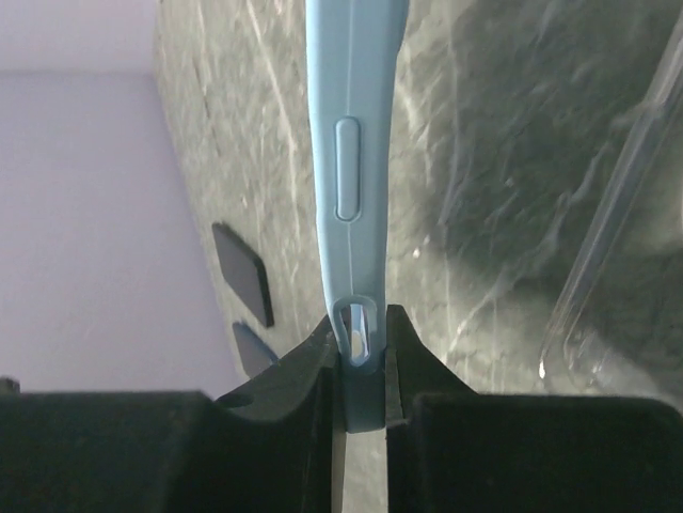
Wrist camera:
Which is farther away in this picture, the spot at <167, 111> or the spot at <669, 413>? Comparing the spot at <669, 413> and the spot at <167, 111>, the more distant object is the spot at <167, 111>.
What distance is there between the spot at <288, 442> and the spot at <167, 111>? The segment joining the spot at <288, 442> and the spot at <167, 111> has a length of 717 millimeters.
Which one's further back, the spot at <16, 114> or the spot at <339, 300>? Comparing the spot at <16, 114> with the spot at <339, 300>, the object at greater depth is the spot at <16, 114>.
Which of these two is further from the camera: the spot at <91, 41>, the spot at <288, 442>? Seen from the camera, of the spot at <91, 41> and the spot at <288, 442> the further one is the spot at <91, 41>.
